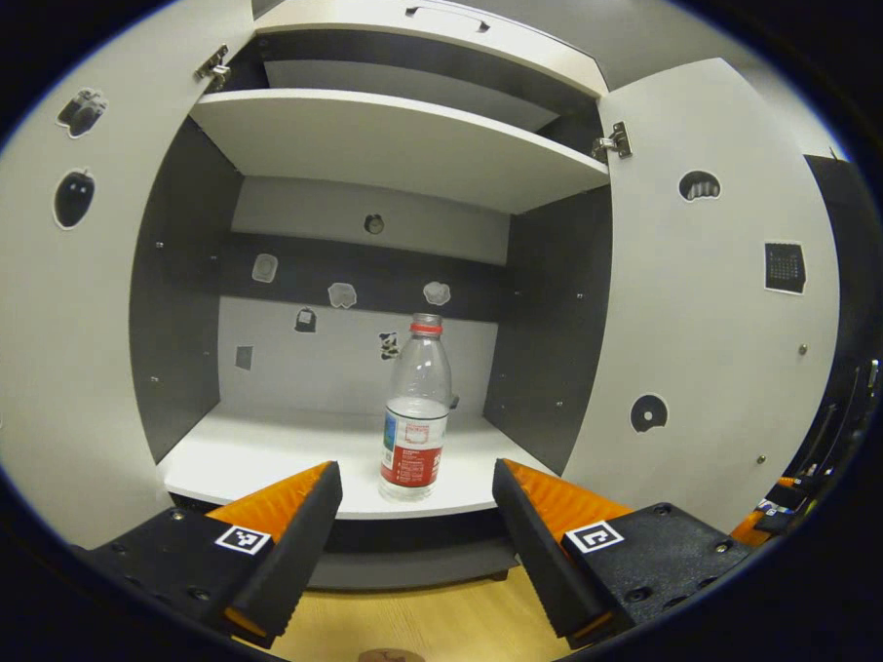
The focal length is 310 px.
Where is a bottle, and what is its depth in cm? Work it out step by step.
Position in the image: (418, 405)
Endpoints: (387, 404), (448, 411)
Apparent size = √((448 - 387)² + (411 - 404)²) = 61 px
True size ≈ 5.6 cm
Distance from the camera = focal length × true size / apparent size = 310 × 5.6 / 61 = 28.5 cm
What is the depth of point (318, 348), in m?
0.49
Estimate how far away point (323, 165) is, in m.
0.40
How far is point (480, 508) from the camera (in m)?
0.29
